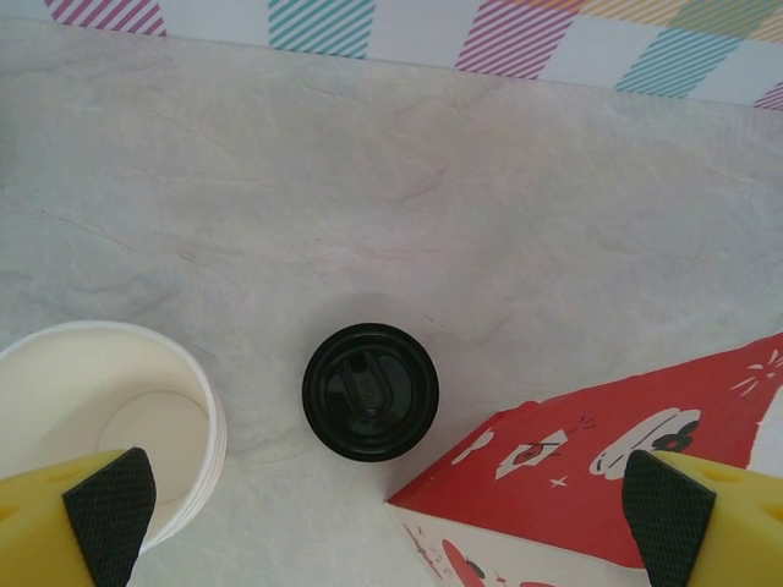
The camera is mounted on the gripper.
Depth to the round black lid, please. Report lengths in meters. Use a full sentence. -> From the viewpoint of this photo, the round black lid is 0.331 m away.
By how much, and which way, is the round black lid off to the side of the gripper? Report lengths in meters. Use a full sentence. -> The left-right offset of the round black lid with respect to the end effector is 0.009 m left.
